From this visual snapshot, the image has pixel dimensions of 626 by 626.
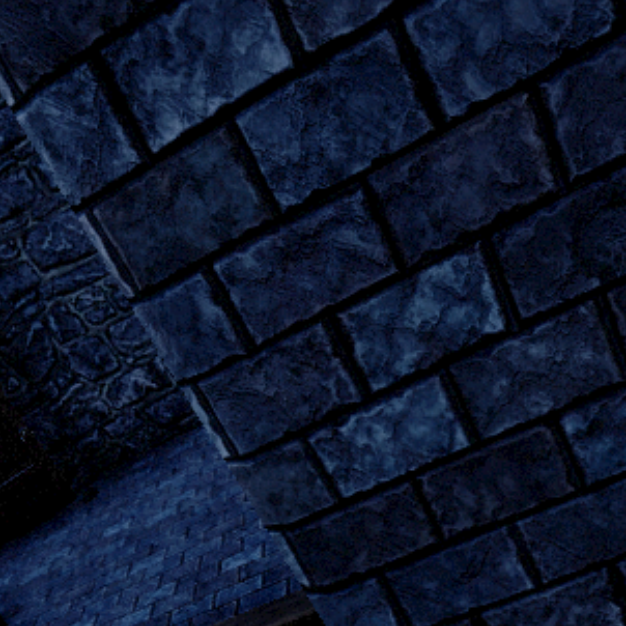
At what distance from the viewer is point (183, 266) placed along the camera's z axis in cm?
120

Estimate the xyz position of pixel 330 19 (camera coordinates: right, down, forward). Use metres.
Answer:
(0.02, -0.44, 1.13)

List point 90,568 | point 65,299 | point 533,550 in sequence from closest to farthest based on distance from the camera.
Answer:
point 533,550 → point 90,568 → point 65,299

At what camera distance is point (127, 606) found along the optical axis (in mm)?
4727

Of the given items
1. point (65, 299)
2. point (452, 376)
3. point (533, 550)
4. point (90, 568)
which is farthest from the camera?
point (65, 299)

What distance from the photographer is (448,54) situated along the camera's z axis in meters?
1.16

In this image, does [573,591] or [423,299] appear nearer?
[423,299]

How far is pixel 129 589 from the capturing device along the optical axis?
4.95m

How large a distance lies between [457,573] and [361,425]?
0.41 m

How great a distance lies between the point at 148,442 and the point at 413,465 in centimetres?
705

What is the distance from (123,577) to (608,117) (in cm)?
516

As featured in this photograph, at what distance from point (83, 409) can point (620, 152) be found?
24.4 ft

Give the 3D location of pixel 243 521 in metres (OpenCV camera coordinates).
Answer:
(-0.57, 1.71, 5.18)

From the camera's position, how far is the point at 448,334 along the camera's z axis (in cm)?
127

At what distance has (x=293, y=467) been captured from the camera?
131cm

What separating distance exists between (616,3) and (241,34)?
56 centimetres

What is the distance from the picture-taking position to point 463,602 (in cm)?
141

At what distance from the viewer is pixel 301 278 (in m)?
1.22

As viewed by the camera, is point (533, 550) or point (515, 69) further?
point (533, 550)

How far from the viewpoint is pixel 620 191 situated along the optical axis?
1228 millimetres

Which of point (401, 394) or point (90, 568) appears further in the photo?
point (90, 568)

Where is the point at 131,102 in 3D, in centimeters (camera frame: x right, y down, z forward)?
(-31, -33, 114)

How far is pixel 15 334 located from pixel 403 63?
7.27 meters
